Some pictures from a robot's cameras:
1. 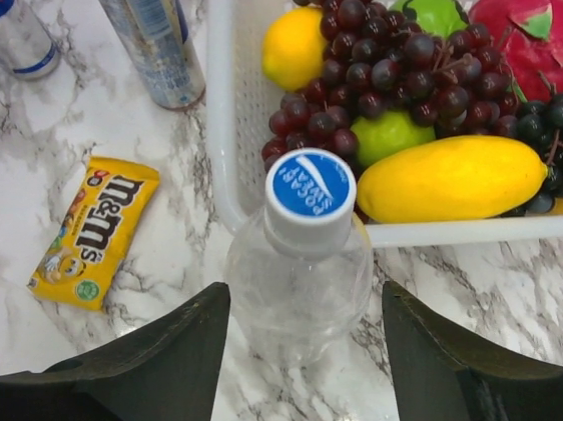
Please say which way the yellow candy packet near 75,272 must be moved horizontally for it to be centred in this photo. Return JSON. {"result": "right"}
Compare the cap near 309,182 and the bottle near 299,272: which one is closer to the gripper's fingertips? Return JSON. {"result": "bottle"}
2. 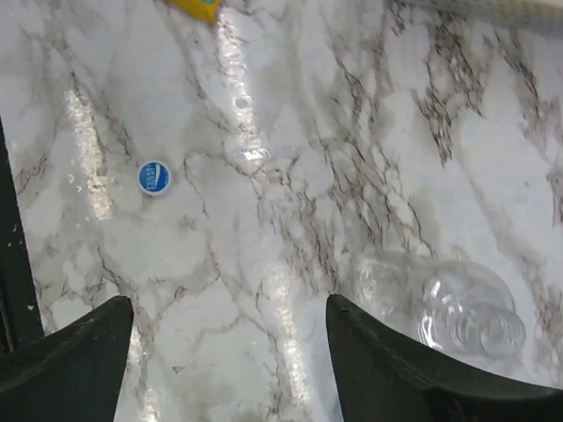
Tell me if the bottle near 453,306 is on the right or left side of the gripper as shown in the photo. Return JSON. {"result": "right"}
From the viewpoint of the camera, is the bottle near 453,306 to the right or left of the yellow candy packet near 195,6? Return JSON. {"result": "right"}
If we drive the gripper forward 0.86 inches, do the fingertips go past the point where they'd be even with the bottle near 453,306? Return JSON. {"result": false}
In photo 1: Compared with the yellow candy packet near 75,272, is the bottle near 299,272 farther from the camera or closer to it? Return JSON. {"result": "closer"}
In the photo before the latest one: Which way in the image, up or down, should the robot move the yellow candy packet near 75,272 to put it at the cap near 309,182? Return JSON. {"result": "up"}
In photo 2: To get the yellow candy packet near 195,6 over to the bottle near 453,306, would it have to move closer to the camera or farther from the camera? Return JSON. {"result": "closer"}
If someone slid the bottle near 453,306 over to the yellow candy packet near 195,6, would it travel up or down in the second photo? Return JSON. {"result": "up"}
